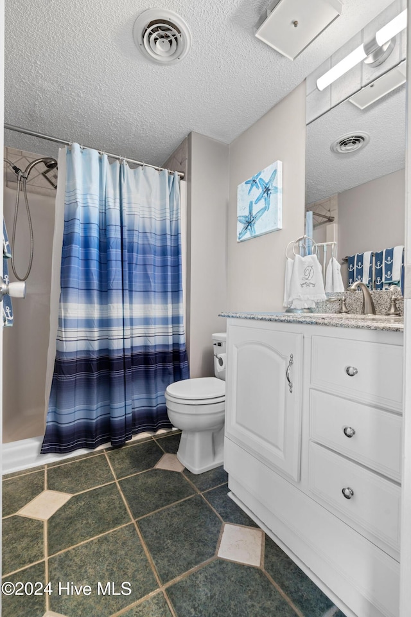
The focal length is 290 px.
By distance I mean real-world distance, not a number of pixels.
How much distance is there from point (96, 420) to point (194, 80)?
2.18 meters

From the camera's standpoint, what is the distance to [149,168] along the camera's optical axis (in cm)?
217

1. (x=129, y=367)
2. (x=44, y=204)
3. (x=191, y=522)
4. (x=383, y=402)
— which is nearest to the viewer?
(x=383, y=402)

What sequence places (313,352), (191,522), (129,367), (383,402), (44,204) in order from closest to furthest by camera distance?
(383,402), (313,352), (191,522), (129,367), (44,204)

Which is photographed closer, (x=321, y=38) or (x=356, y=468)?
(x=356, y=468)

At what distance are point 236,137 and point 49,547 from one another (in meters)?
2.69

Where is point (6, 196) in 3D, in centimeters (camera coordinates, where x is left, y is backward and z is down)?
(153, -223, -86)

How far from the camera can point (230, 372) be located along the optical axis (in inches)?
55.3

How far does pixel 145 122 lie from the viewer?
6.86 ft

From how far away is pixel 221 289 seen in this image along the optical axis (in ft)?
7.92

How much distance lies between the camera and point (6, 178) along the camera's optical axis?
2.28 meters

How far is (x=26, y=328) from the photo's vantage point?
238cm

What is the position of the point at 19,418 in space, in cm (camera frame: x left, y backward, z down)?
(148, -230, 87)

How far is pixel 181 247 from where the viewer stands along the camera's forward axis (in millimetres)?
2246

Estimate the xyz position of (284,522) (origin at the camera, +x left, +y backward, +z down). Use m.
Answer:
(-0.29, -1.09, 0.80)

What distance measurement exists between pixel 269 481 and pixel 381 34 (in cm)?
201

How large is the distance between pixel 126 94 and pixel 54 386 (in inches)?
73.8

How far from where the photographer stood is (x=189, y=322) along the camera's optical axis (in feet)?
7.54

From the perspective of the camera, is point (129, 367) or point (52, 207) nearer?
point (129, 367)

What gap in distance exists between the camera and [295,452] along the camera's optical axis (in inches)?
40.3

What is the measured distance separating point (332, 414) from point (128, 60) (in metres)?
1.99

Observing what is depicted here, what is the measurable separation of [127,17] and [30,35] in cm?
50
